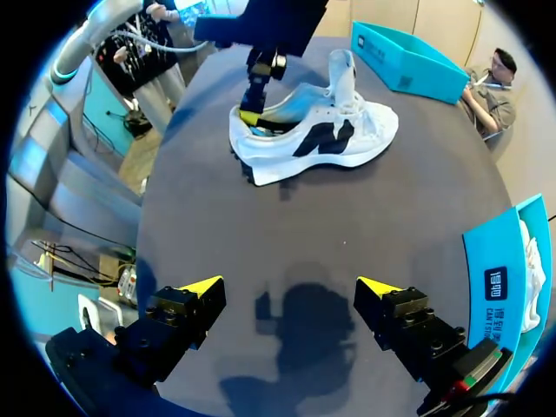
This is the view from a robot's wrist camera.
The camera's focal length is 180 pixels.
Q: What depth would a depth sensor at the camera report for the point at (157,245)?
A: 27.6 cm.
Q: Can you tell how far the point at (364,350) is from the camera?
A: 19.3 cm.
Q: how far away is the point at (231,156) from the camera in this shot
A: 32.3 cm.
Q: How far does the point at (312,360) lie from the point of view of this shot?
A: 19.7 cm.
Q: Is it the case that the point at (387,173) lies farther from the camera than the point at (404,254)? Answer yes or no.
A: Yes.
